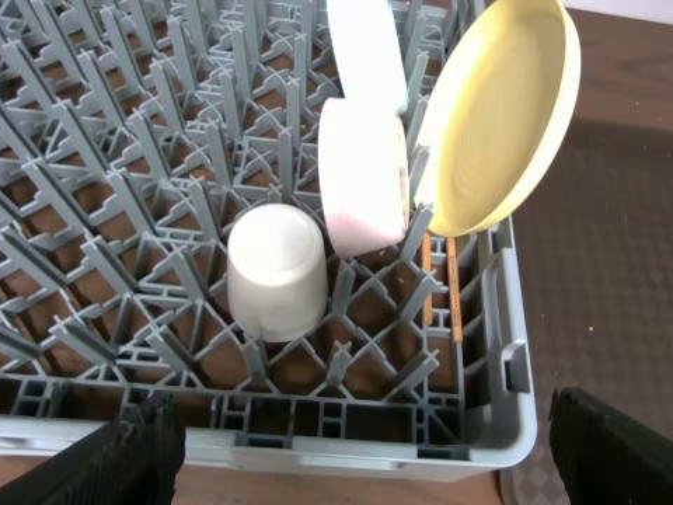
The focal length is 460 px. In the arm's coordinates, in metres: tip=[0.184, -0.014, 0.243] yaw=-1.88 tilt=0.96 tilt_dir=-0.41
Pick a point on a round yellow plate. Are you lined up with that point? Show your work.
Round yellow plate: at (504, 97)
Spot straight below the gripper: (311, 464)
Error right in the picture ≈ 0.131 m
Error up in the picture ≈ 0.258 m
Picture right, in the arm's axes = (cos(yaw), sin(yaw)) = (cos(-1.88), sin(-1.88)) = (-0.304, -0.953)
Picture up, in the arm's axes = (-sin(yaw), cos(yaw)) = (0.953, -0.304)
Move = error right * picture right + error up * picture up = 0.131 * (-0.304, -0.953) + 0.258 * (0.953, -0.304) = (0.206, -0.203) m
Goal = tip + move = (0.184, -0.014) + (0.206, -0.203) = (0.390, -0.217) m
Distance to move = sqrt(0.206^2 + (-0.203)^2) = 0.289 m
Lined up (within 0.02 m)? 0.289 >= 0.02, so no
